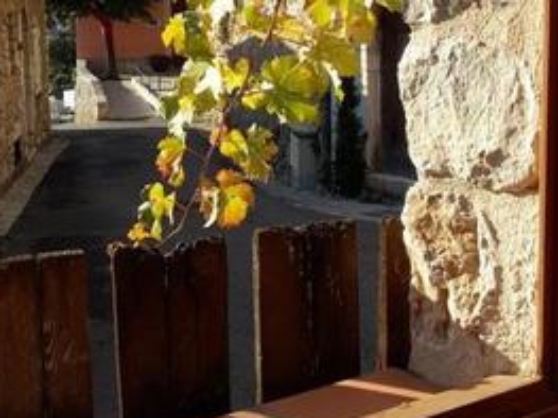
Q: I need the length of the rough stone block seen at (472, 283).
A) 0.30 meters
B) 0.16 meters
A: A
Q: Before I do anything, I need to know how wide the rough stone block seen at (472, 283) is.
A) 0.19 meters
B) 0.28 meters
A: A
